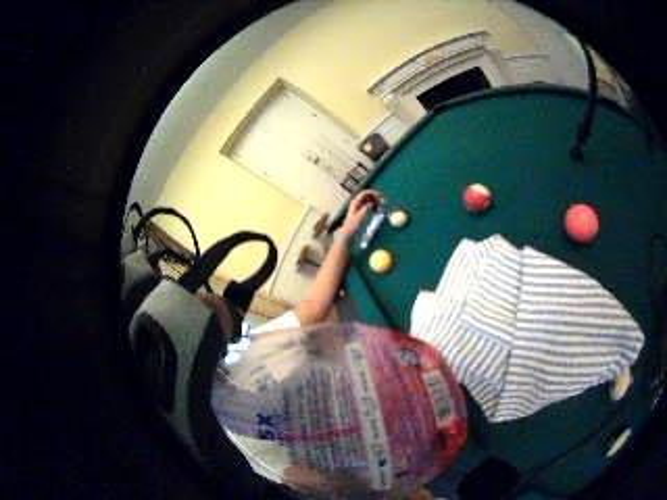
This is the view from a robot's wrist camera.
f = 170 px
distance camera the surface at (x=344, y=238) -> 0.508 meters
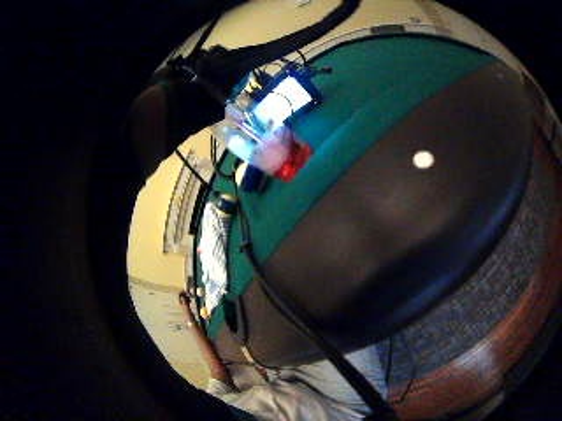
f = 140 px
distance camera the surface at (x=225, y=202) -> 0.287 meters
